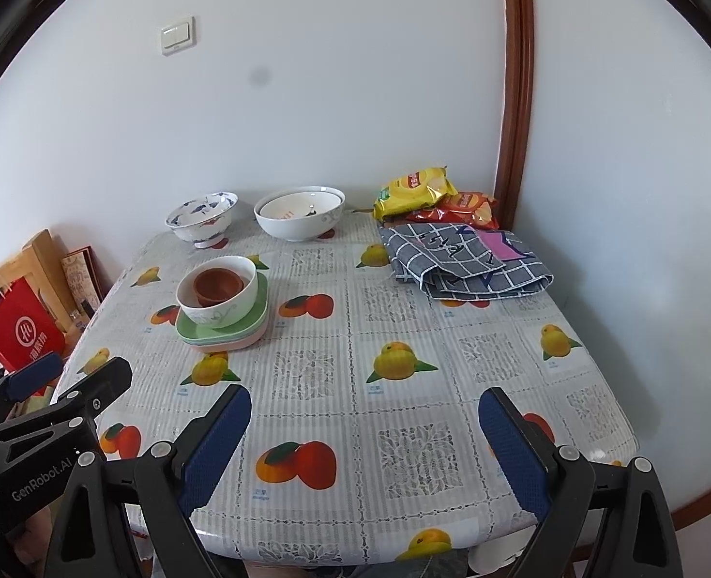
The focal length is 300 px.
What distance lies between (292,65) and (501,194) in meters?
0.625

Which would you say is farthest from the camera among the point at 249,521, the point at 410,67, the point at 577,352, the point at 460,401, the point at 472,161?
the point at 472,161

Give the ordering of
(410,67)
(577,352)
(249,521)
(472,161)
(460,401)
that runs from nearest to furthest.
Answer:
(249,521) < (460,401) < (577,352) < (410,67) < (472,161)

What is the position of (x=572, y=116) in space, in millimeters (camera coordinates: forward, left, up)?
(419, -442, 370)

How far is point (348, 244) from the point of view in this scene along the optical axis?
1.921 ft

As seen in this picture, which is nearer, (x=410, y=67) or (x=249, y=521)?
(x=249, y=521)

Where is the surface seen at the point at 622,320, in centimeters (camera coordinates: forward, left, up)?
(37.3, -47.9, -4.8)

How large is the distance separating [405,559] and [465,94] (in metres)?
0.866

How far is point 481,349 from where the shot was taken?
365 millimetres

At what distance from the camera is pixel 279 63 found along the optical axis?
1.696ft

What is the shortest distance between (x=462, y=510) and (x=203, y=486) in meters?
0.255

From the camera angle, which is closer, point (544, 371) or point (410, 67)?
point (544, 371)

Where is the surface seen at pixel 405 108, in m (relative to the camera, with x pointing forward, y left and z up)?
(0.610, -0.114, 0.432)

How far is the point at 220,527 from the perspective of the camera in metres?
0.197

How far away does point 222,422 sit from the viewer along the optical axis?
85 millimetres

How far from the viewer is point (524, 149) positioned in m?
0.615

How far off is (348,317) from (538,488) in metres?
0.374

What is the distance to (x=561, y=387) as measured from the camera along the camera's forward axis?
0.303m

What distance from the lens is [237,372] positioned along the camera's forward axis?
354mm

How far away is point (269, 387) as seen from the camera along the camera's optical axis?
1.103 ft

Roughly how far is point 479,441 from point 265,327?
0.985ft

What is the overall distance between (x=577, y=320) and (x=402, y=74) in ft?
2.210

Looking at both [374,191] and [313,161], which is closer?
[313,161]
